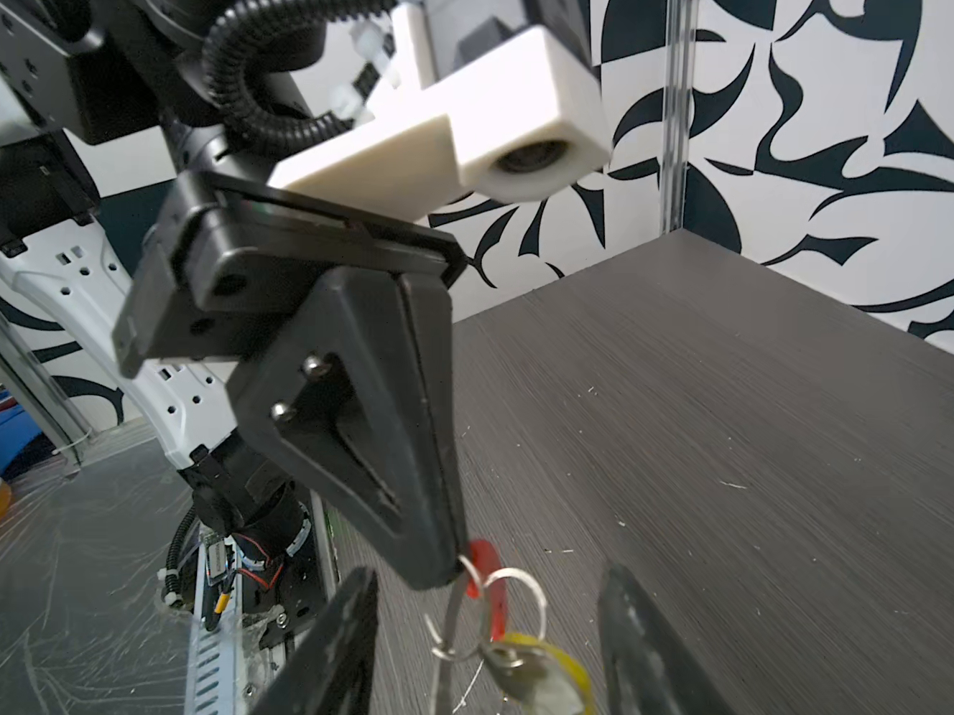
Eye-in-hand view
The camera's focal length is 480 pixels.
To get the tool pointing straight at the yellow-tagged key near (542, 668), which way do I go and by how much? I need it in centimetres. No need to be exact. Tell me briefly.
1 cm to the right and 3 cm down should do it.
